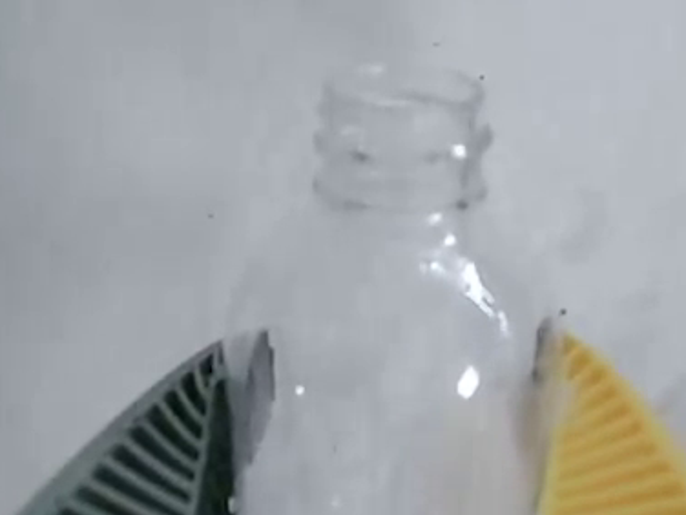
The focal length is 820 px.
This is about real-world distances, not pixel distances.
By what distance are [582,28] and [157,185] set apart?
0.322 feet

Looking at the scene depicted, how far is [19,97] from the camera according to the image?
6.68 inches

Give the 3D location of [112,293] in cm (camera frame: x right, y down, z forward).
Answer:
(-4.9, 0.8, 17.7)

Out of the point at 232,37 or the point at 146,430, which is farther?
the point at 232,37

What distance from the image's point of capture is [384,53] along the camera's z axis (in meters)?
0.175

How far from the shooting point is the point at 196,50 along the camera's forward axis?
0.171 m

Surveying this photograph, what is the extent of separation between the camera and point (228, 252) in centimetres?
17.8

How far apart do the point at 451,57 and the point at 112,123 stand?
0.241 feet

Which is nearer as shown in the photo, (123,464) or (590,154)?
(123,464)

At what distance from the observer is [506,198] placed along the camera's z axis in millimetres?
182

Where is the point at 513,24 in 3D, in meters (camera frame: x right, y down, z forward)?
(0.037, -0.050, 0.176)

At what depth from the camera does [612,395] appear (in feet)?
0.382

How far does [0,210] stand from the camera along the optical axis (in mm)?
173

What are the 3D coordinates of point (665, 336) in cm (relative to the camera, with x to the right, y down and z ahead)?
(7.4, 1.8, 19.0)

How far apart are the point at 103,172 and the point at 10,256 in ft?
0.086

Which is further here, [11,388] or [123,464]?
[11,388]

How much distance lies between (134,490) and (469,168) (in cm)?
10.7

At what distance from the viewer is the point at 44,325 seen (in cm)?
17.7

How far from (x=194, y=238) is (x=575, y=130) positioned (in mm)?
87

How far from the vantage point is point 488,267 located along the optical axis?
17.4 cm

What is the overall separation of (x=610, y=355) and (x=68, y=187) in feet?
0.412
